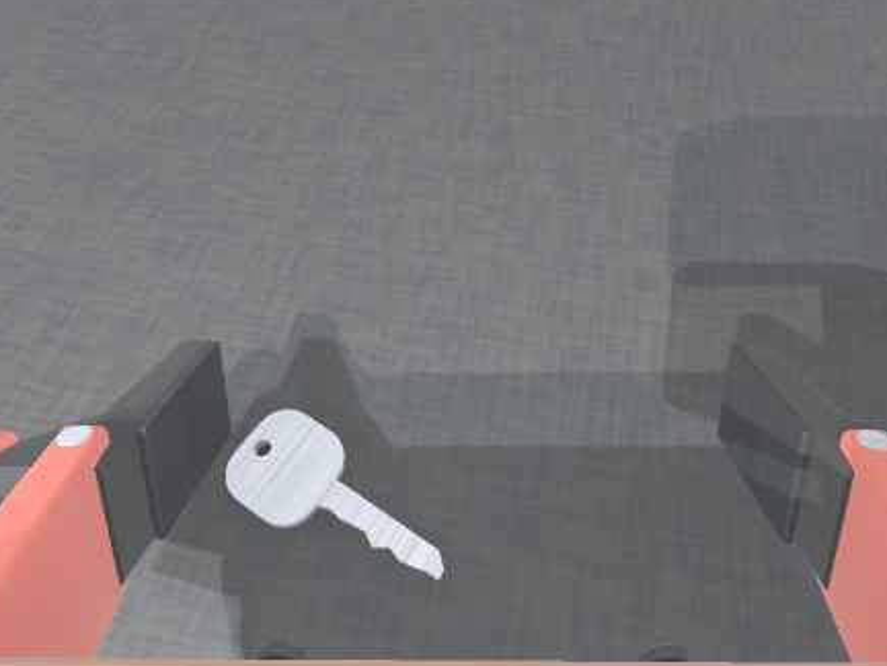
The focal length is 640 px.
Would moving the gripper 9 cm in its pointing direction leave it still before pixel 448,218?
no
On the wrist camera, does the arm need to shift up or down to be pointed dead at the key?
In the picture, down.
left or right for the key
For the key, it's left.
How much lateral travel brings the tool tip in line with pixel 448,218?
For pixel 448,218: 0.8 cm left.
